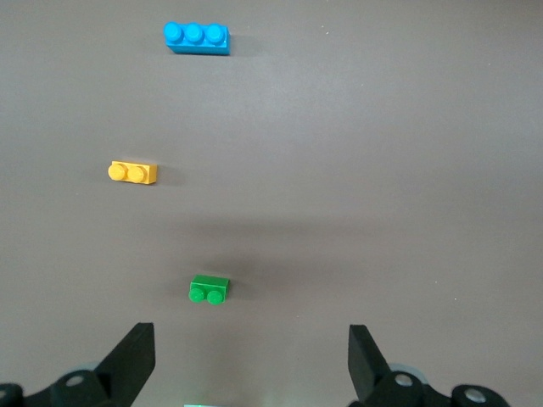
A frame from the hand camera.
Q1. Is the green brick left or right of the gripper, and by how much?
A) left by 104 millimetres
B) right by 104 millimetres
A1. A

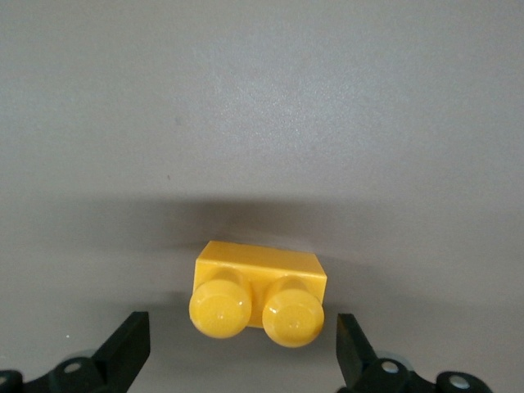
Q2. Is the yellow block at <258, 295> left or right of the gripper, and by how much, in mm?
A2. Right by 7 millimetres.

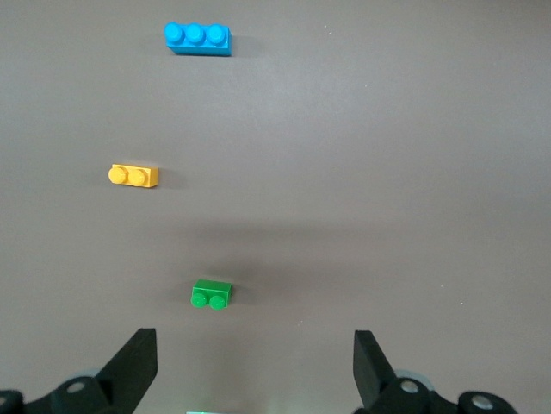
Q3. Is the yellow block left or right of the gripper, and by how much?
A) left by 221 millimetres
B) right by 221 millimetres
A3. A

